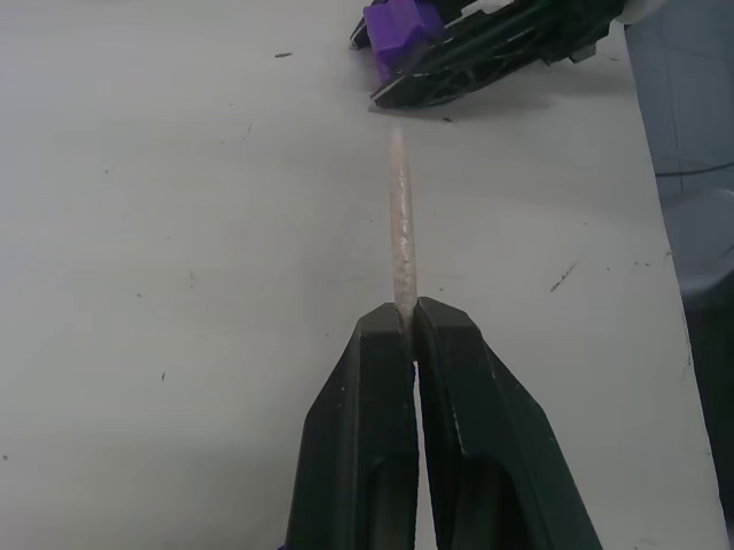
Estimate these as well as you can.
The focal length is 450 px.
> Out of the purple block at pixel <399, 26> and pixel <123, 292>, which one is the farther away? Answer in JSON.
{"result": "purple block at pixel <399, 26>"}
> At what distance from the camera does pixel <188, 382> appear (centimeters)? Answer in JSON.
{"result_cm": 13.6}
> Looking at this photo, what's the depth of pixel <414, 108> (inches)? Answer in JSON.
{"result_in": 7.4}
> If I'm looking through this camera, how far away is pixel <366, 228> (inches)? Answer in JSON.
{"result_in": 6.4}
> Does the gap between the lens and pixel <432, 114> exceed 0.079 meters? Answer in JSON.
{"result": true}
